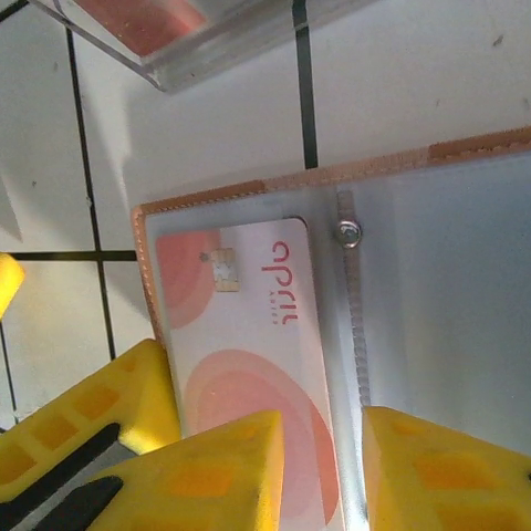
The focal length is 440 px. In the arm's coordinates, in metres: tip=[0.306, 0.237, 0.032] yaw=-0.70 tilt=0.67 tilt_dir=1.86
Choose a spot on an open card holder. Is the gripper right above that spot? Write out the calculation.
Open card holder: pixel (511, 332)
Spot straight below the gripper: (363, 399)
Gap right in the picture ≈ 0.034 m
Gap up in the picture ≈ 0.021 m
Picture right, in the arm's axes = (cos(yaw), sin(yaw)) = (cos(-0.70), sin(-0.70)) = (0.765, -0.644)
Picture up, in the arm's axes = (-sin(yaw), cos(yaw)) = (0.644, 0.765)
Move = gap right * picture right + gap up * picture up = 0.034 * (0.765, -0.644) + 0.021 * (0.644, 0.765) = (0.040, -0.006) m
New position = tip + move = (0.306, 0.237) + (0.040, -0.006) = (0.346, 0.231) m
Distance to move = sqrt(0.040^2 + (-0.006)^2) = 0.040 m
Lined up (within 0.02 m)? 0.040 >= 0.02, so no
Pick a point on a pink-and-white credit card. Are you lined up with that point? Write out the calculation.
Pink-and-white credit card: pixel (251, 332)
Spot straight below the gripper: (363, 399)
Gap right in the picture ≈ -0.028 m
Gap up in the picture ≈ 0.016 m
Picture right, in the arm's axes = (cos(yaw), sin(yaw)) = (cos(-0.70), sin(-0.70)) = (0.765, -0.644)
Picture up, in the arm's axes = (-sin(yaw), cos(yaw)) = (0.644, 0.765)
Move = gap right * picture right + gap up * picture up = -0.028 * (0.765, -0.644) + 0.016 * (0.644, 0.765) = (-0.011, 0.030) m
New position = tip + move = (0.306, 0.237) + (-0.011, 0.030) = (0.295, 0.267) m
Distance to move = sqrt((-0.011)^2 + 0.030^2) = 0.032 m
Lined up (within 0.02 m)? 0.032 >= 0.02, so no
